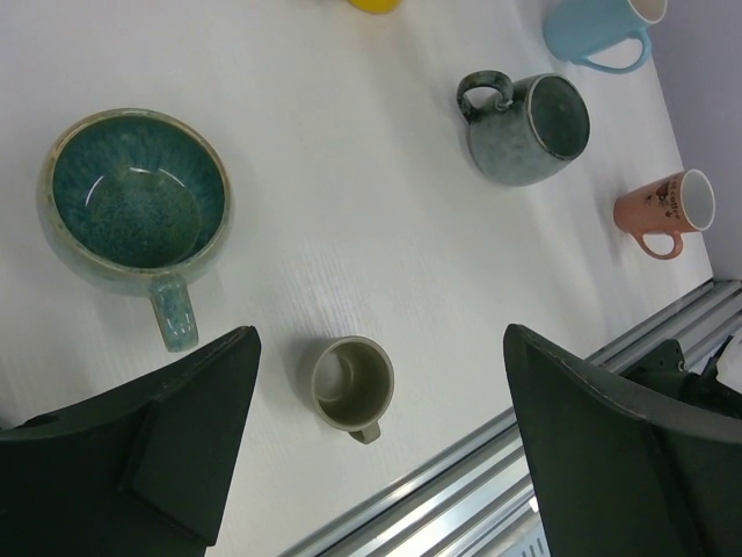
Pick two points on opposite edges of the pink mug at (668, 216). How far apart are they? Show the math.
Physical span ≈ 7.7 cm
Edge pixels: (653, 184), (683, 245)
Span in pixels = sqrt((683 - 653)^2 + (245 - 184)^2) = 68 px
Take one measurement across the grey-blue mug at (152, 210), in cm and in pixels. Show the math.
Physical span ≈ 10.0 cm
Edge pixels: (93, 282), (208, 144)
Span in pixels = sqrt((208 - 93)^2 + (282 - 144)^2) = 180 px
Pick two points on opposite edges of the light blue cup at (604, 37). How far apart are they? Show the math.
Physical span ≈ 11.0 cm
Edge pixels: (545, 37), (649, 37)
Span in pixels = 649 - 545 = 104 px
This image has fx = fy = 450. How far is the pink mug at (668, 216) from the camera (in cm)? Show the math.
Distance from the camera = focal length * physical span / span in pixels = 450 * 7.7 / 68 = 51.0 cm
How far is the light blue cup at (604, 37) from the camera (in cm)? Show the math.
Distance from the camera = focal length * physical span / span in pixels = 450 * 11.0 / 104 = 47.6 cm
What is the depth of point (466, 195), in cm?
45.3
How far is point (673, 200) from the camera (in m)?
0.491
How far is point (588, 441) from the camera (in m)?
0.089
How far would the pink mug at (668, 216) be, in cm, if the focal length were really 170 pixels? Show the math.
Distance from the camera = focal length * physical span / span in pixels = 170 * 7.7 / 68 = 19.2 cm
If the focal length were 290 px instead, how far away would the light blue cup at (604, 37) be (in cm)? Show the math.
Distance from the camera = focal length * physical span / span in pixels = 290 * 11.0 / 104 = 30.7 cm
